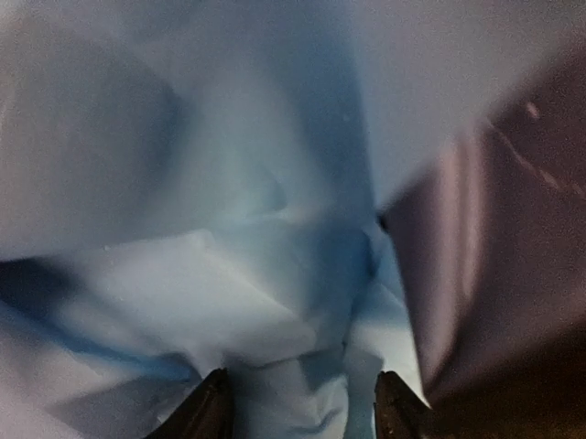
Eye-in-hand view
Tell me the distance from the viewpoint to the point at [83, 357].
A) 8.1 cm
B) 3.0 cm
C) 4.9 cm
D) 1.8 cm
A)
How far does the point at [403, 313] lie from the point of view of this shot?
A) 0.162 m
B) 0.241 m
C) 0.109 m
C)
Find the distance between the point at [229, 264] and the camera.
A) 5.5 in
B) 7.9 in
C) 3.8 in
C)
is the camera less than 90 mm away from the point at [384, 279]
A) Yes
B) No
B)
